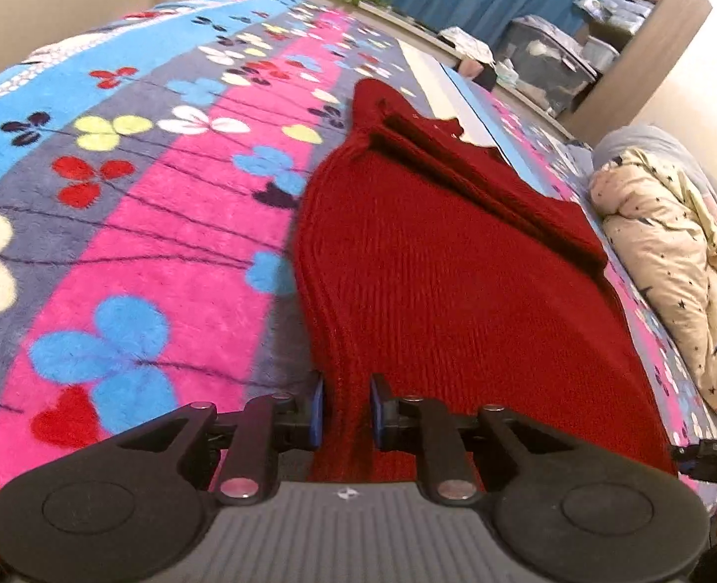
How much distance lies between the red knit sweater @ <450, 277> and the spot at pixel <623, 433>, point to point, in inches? 8.7 inches
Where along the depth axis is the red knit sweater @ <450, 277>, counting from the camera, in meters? 0.289 meters
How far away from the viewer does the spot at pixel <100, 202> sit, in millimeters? 187 millimeters
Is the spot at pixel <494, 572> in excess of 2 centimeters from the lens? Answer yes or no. yes
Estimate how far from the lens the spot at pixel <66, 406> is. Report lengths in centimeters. 11.7 centimeters
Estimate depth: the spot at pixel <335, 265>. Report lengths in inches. 9.2 inches
